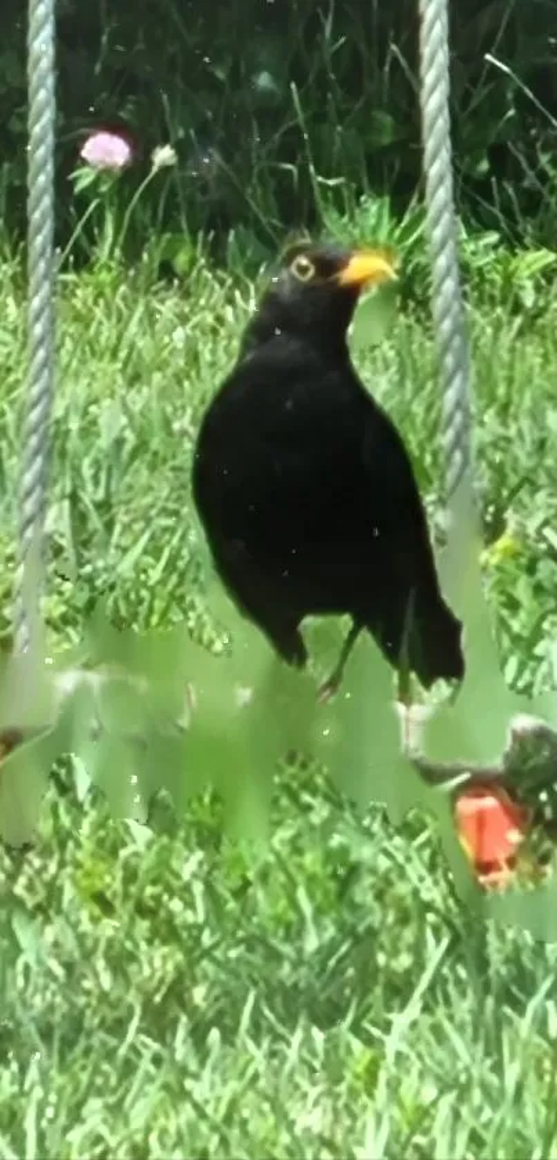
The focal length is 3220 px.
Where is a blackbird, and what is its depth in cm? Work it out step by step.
Pixel: (321, 480)
Edges: (288, 252), (337, 687)
Apparent size = √((337 - 288)² + (687 - 252)²) = 438 px
True size ≈ 19.0 cm
Distance from the camera = focal length × true size / apparent size = 3220 × 19.0 / 438 = 139.7 cm
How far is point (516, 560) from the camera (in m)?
1.623
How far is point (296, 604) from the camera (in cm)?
139.9
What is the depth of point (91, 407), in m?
1.698
